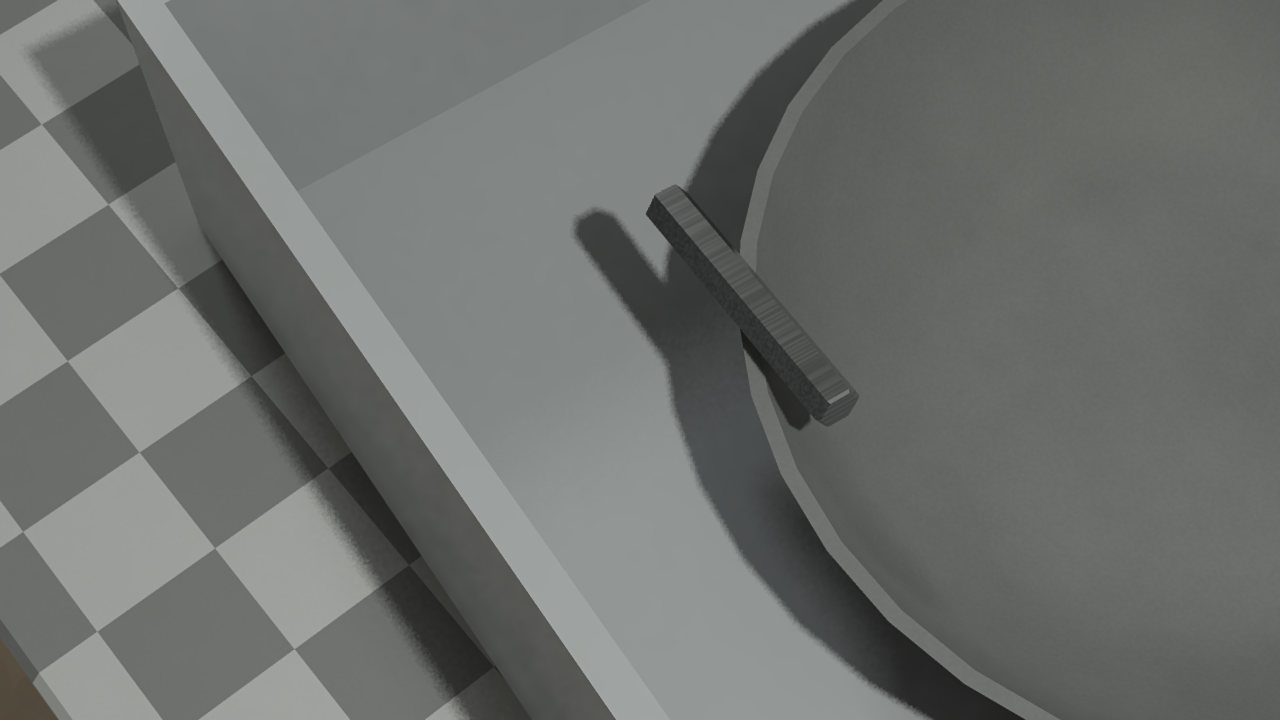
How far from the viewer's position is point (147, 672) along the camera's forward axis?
0.385 metres

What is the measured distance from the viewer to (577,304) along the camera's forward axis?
41.8cm

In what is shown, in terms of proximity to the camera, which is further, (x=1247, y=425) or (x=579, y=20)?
(x=579, y=20)

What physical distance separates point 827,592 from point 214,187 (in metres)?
0.136

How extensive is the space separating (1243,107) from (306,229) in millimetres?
199

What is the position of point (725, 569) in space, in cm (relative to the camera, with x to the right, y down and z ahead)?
(1.6, 3.9, 39.0)

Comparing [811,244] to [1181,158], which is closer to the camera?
[811,244]

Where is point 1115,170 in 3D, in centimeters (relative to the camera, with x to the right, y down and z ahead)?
(9.7, -3.9, 42.6)

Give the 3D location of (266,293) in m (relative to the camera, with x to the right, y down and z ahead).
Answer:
(-0.071, -0.013, 0.395)

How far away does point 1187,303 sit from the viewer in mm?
412

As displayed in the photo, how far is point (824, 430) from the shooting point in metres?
0.377

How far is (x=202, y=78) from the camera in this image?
0.357 metres

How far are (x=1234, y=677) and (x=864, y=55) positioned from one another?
0.135m

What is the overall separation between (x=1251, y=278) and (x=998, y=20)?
7.2 cm

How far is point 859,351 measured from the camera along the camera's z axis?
0.395m

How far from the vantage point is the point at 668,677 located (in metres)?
0.380

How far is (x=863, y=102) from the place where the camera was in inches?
15.92

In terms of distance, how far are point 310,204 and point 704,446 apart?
3.88 inches

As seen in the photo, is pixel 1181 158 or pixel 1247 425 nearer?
pixel 1247 425

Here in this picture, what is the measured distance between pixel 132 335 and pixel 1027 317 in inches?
7.06

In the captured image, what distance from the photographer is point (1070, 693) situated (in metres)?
0.354
